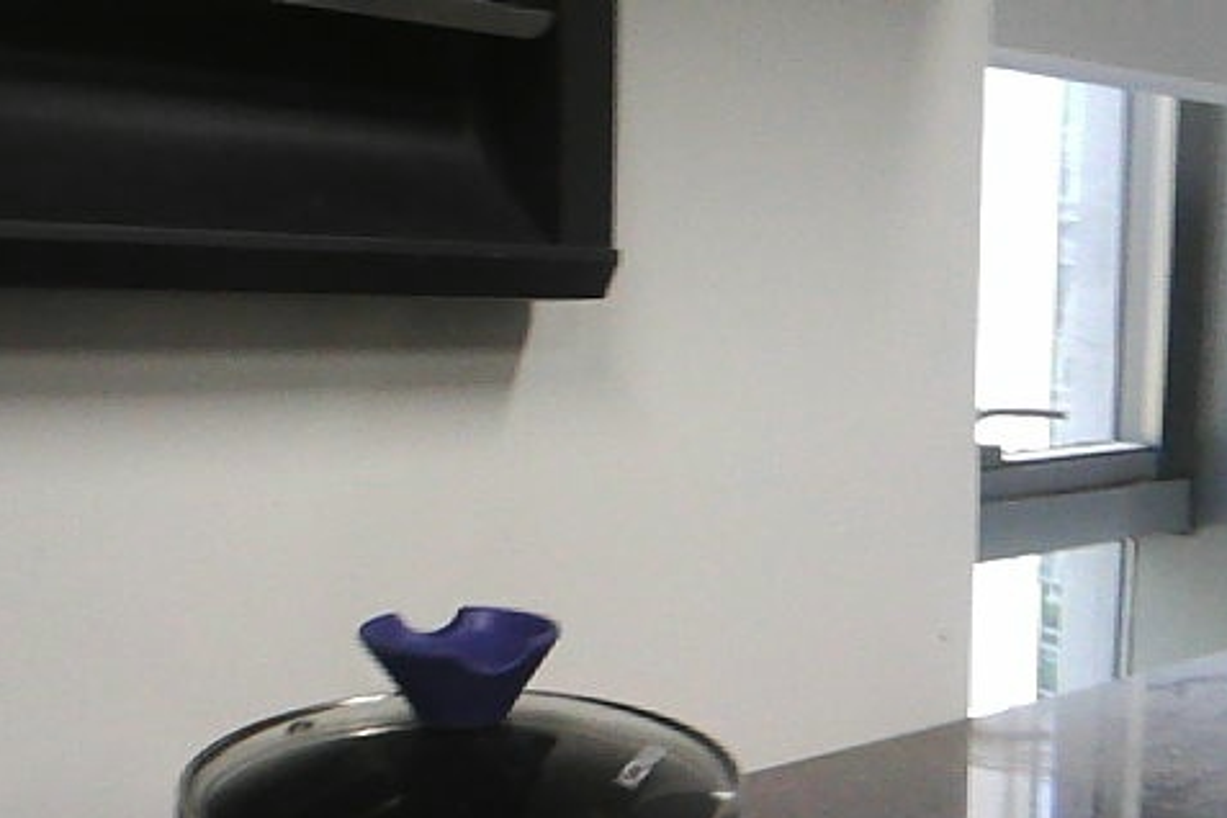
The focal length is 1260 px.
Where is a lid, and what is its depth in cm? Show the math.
Location: (335, 790)
Endpoints: (181, 788), (734, 788)
Size in the image = 734 − 181 = 553 px
True size ≈ 16.2 cm
Depth = focal length × true size ÷ size in the image = 1260 × 16.2 ÷ 553 = 36.9 cm
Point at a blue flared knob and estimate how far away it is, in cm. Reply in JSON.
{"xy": [466, 670], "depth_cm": 36.0}
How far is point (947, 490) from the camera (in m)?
0.886
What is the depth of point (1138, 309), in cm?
164.2
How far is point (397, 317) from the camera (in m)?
0.645
